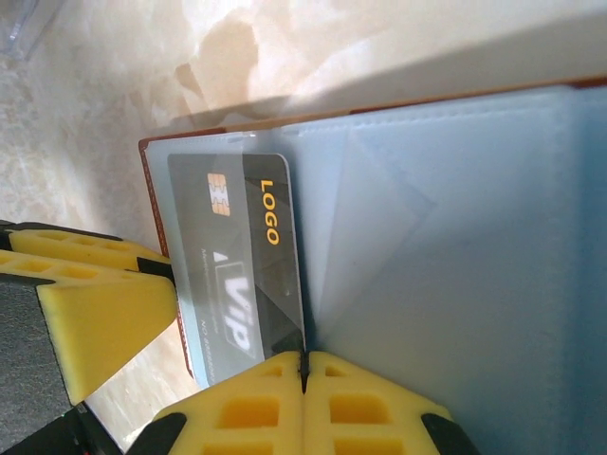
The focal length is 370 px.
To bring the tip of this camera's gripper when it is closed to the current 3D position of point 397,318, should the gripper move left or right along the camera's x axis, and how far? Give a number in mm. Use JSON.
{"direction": "right", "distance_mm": 17}

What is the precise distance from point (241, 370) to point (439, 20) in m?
0.102

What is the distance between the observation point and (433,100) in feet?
0.214

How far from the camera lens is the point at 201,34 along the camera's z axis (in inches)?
4.17

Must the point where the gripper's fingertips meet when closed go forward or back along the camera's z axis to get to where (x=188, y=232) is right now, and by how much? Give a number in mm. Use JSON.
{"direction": "forward", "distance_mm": 23}

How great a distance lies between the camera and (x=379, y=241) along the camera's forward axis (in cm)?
6.7

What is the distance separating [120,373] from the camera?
0.256m

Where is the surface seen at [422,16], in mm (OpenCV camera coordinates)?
(21, -38, 65)

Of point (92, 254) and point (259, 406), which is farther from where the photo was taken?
point (92, 254)

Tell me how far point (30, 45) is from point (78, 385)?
200 millimetres

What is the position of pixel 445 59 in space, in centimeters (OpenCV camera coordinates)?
(2.4, -3.0, 6.4)

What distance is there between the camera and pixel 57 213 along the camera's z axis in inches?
10.26

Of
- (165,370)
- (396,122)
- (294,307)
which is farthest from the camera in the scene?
(165,370)

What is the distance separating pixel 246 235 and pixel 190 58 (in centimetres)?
6.0

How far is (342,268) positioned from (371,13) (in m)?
0.049

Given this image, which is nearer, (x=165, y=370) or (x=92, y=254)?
(x=92, y=254)

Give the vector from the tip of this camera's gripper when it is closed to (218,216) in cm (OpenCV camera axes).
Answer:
(-2.4, -3.9, 0.8)

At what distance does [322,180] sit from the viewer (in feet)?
0.240

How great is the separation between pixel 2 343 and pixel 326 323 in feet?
0.270

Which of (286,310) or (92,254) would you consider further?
(92,254)

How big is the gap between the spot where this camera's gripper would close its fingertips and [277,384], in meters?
0.021

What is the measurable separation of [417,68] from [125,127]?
0.420ft

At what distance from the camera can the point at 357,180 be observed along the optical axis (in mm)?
68

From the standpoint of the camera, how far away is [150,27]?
0.401 ft

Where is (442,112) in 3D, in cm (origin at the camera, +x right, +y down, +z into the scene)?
(2.1, -1.8, 5.5)

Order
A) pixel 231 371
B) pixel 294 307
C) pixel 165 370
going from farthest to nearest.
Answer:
1. pixel 165 370
2. pixel 231 371
3. pixel 294 307

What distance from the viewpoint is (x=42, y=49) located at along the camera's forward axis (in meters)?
0.196
